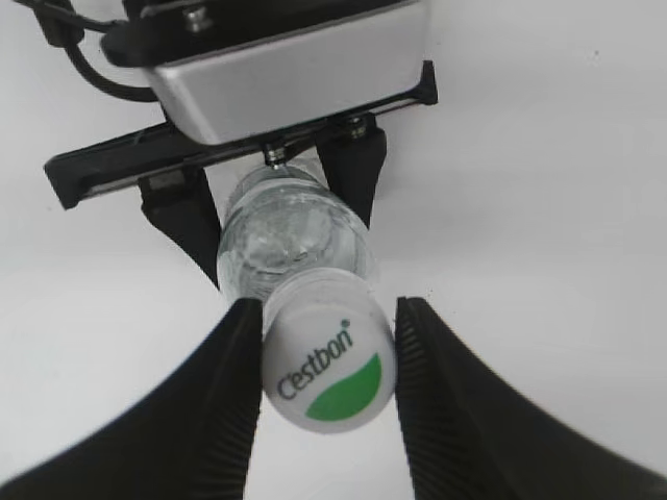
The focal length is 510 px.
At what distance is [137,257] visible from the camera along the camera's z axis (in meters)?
0.296

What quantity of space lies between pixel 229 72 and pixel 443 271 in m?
0.237

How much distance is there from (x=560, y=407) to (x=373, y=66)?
1.072ft

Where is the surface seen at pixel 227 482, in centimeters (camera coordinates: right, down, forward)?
(-1.8, 4.2, 8.5)

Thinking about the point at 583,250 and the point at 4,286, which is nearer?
the point at 4,286

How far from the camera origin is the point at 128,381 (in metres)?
0.309

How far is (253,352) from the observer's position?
0.345 ft

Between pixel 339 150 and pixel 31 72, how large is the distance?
172 millimetres

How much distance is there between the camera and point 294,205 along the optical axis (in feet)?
0.616

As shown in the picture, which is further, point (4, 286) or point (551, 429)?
point (4, 286)

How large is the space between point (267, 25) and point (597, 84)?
0.277 meters

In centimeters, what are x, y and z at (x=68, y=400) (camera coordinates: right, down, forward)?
(-15.7, 10.0, 30.4)

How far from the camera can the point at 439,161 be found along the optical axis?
31.9 centimetres

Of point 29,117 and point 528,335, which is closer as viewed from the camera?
point 29,117

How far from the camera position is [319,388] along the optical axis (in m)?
0.116

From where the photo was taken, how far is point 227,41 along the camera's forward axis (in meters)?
0.127

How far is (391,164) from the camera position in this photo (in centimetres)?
31.3
